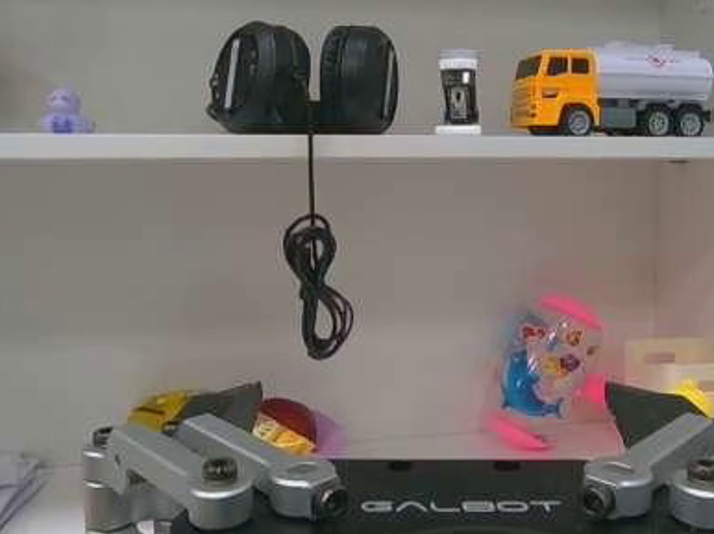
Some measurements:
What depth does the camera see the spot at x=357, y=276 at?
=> Approx. 83.6 centimeters.
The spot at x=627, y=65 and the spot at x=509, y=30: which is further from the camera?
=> The spot at x=509, y=30.
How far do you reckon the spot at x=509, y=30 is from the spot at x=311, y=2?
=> Approx. 23.4 centimeters.
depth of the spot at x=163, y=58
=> Approx. 78.0 centimeters.
